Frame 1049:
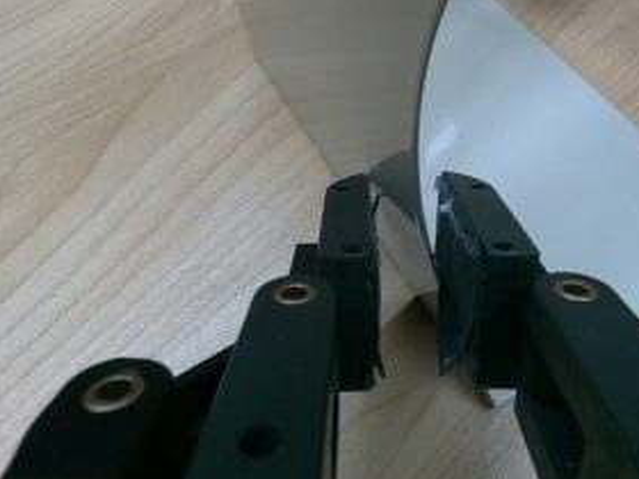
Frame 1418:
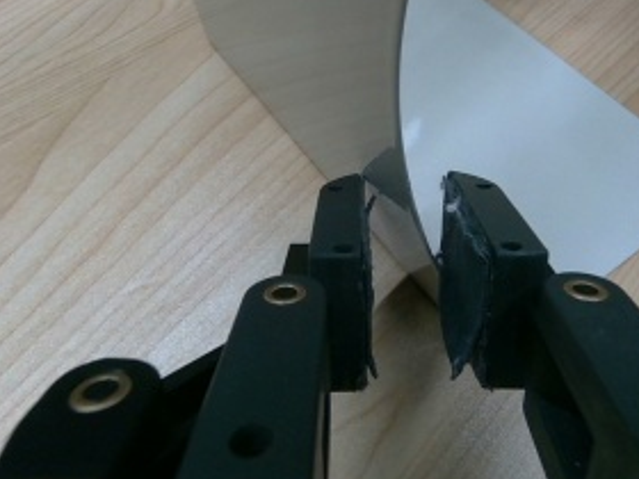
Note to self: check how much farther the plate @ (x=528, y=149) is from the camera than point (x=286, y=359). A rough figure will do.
7 centimeters.
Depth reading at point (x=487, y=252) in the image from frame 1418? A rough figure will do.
7 centimeters.
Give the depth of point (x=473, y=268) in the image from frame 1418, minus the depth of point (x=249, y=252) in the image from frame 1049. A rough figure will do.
-6 centimeters.
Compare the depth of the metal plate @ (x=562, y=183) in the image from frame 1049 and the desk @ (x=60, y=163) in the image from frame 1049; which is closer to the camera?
The metal plate.
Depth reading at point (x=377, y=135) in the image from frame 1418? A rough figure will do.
9 centimeters.
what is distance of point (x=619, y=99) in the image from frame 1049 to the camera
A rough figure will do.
14 centimeters.
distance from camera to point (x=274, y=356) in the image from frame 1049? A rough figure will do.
6 centimeters.
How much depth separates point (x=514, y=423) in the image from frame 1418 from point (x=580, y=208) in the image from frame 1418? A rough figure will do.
2 centimeters.
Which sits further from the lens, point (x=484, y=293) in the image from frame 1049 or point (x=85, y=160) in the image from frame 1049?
Point (x=85, y=160) in the image from frame 1049.
